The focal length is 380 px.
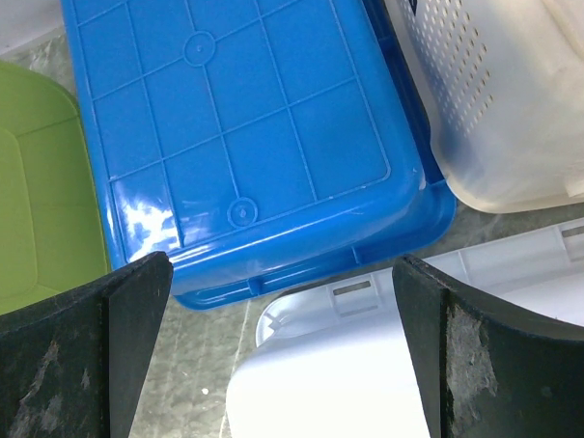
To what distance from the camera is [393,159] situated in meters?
0.247

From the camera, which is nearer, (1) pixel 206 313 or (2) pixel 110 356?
(2) pixel 110 356

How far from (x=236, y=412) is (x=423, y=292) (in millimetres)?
181

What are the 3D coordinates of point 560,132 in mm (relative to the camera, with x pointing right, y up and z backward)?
(131, 42, -182)

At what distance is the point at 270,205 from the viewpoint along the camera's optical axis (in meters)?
0.271

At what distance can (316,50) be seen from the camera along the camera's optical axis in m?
0.269

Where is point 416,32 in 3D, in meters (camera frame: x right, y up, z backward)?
(0.099, 0.149, -0.298)

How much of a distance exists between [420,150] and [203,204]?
0.656ft

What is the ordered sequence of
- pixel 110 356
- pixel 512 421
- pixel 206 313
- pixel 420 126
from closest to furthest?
pixel 512 421, pixel 110 356, pixel 420 126, pixel 206 313

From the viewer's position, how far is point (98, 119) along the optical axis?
32.2cm

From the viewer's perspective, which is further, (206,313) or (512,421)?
(206,313)

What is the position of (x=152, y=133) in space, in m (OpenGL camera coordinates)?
(-0.112, 0.069, -0.305)

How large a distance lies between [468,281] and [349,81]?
20.9 centimetres

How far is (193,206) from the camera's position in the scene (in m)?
0.289

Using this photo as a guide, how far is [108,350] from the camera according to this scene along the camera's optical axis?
3.88 inches

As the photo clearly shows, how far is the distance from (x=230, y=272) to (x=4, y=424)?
238 millimetres

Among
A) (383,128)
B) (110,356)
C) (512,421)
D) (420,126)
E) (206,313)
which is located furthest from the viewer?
(206,313)

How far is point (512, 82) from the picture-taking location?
185mm

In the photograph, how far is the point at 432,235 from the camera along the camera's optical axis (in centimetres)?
34.5

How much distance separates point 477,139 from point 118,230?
0.280 meters

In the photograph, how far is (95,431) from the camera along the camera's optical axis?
0.304 ft

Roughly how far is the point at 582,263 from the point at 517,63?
22.5cm

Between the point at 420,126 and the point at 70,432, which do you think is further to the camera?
the point at 420,126
